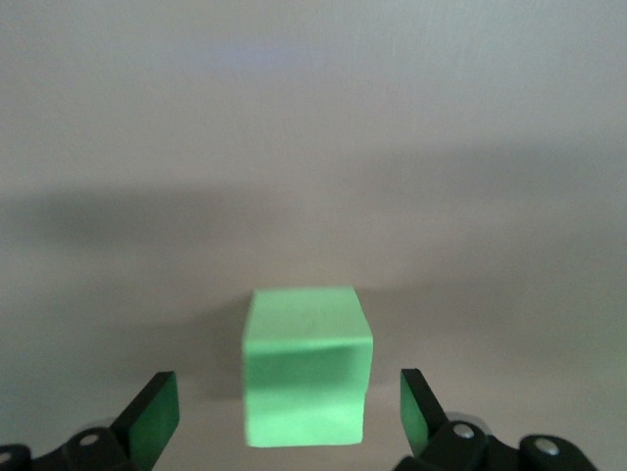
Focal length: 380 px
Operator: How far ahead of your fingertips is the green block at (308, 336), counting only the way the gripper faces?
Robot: 0.008 m
